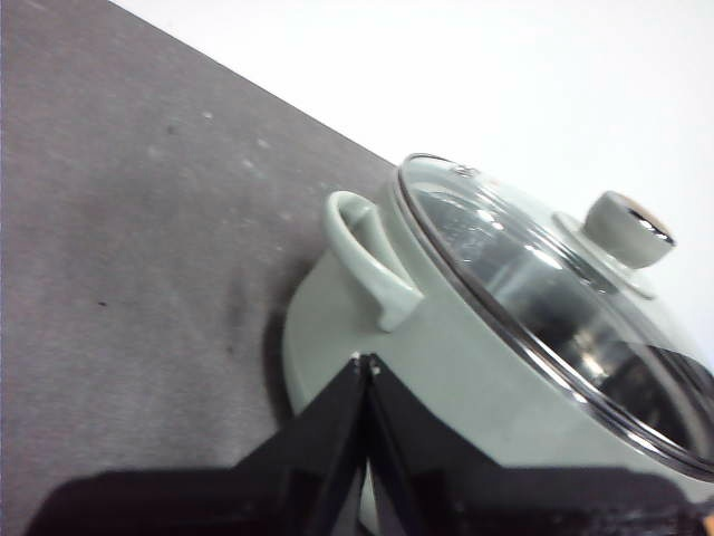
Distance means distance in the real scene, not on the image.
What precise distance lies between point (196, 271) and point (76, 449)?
14.7cm

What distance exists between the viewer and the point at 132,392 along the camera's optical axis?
24.3 cm

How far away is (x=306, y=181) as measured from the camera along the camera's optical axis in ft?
1.861

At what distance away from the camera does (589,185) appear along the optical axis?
938mm

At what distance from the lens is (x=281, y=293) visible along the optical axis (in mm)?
376

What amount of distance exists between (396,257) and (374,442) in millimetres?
131

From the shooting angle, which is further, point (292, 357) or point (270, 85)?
point (270, 85)

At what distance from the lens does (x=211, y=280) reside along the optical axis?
0.339 metres

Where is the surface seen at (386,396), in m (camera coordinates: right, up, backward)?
(0.004, -0.026, -0.104)

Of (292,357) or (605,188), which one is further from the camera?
(605,188)

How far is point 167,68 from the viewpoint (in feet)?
1.901

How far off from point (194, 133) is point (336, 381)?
0.442 metres

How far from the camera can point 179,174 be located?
16.50 inches

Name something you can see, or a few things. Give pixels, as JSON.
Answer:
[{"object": "lid", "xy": [547, 314]}]

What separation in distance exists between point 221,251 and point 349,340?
6.51 inches

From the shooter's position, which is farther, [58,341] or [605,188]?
[605,188]

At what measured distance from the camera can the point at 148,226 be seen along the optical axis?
1.130 ft

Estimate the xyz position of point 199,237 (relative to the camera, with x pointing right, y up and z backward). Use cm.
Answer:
(-12.1, 2.3, -36.9)
